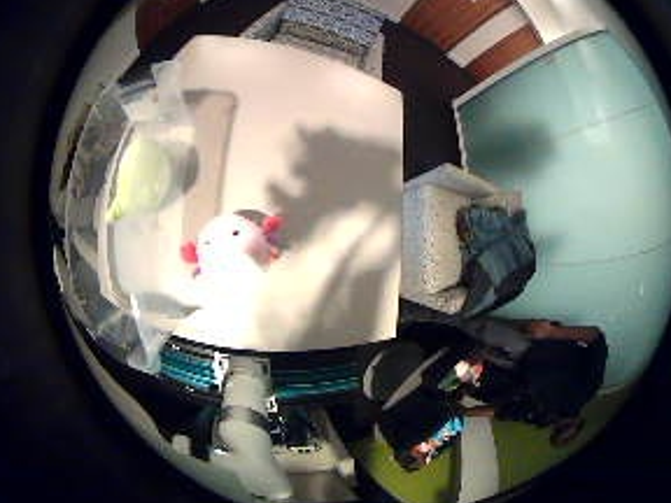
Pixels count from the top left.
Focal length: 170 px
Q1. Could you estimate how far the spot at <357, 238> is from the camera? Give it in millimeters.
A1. 408 mm

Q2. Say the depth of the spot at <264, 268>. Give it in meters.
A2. 0.293 m

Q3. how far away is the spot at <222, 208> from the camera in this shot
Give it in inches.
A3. 12.5 in

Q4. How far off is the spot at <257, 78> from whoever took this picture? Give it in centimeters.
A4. 30.0 cm

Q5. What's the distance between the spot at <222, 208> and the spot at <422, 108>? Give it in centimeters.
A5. 247.3 cm

